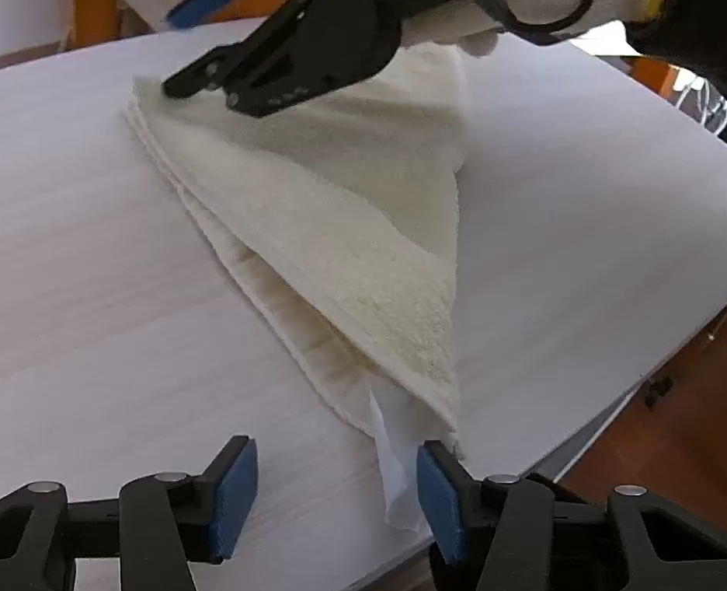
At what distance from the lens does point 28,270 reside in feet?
0.662

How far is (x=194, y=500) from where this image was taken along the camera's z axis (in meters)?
0.103

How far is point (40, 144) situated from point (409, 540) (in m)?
0.260

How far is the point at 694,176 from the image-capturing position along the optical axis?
36.3cm

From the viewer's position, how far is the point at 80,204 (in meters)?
0.234

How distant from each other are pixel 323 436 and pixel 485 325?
0.266 feet

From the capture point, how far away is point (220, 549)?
0.100 metres

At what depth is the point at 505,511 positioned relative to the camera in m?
0.092

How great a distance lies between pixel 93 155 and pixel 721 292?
33.1cm

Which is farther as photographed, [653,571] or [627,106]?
[627,106]

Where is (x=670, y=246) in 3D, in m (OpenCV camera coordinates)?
(0.169, -0.027, 0.287)

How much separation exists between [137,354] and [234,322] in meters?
0.036

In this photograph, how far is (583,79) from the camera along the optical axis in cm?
44.8

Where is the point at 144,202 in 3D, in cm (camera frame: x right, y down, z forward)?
(-9.6, -4.1, 24.1)

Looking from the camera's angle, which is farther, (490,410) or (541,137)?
(541,137)

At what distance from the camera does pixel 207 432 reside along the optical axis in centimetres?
16.9

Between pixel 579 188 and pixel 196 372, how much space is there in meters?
0.234

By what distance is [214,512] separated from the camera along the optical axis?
10.2 centimetres

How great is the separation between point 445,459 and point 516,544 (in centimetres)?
4.9

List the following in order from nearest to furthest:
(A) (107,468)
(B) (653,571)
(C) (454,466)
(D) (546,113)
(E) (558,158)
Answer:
(B) (653,571), (C) (454,466), (A) (107,468), (E) (558,158), (D) (546,113)

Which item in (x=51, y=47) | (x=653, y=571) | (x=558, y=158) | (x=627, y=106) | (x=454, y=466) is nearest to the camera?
(x=653, y=571)

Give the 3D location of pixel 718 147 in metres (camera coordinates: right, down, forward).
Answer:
(0.302, -0.127, 0.416)

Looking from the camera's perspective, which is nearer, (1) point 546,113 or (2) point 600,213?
(2) point 600,213
